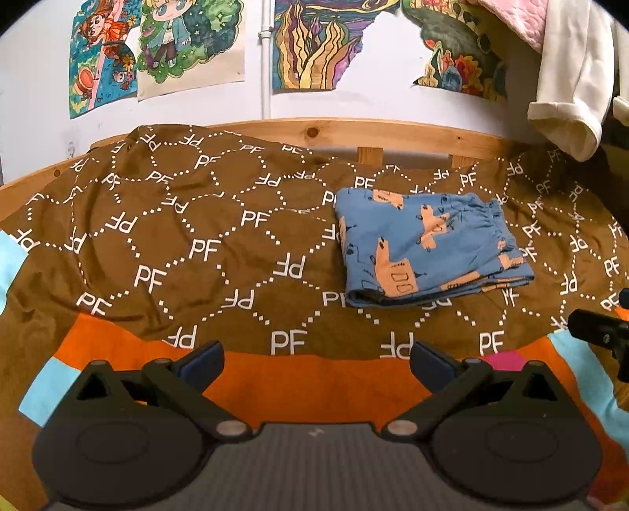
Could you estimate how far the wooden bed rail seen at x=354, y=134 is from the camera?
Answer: Approx. 19.1 inches.
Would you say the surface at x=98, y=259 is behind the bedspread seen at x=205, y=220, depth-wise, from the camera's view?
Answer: Nope.
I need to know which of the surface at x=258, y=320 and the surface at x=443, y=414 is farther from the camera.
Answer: The surface at x=258, y=320.
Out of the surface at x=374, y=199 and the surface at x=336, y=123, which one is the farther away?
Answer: The surface at x=336, y=123.
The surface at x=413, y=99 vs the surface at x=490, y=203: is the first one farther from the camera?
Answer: Yep.
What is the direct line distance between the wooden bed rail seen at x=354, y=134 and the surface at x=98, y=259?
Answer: Approx. 17.7 inches.
